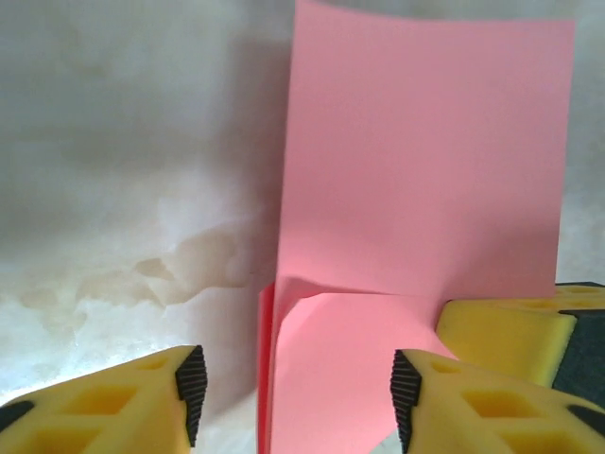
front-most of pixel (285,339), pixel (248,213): Pixel (285,339)
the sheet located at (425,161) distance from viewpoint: 0.133 m
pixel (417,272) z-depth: 0.137 m
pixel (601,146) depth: 0.352 m
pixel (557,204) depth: 0.138 m
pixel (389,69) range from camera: 0.129 m
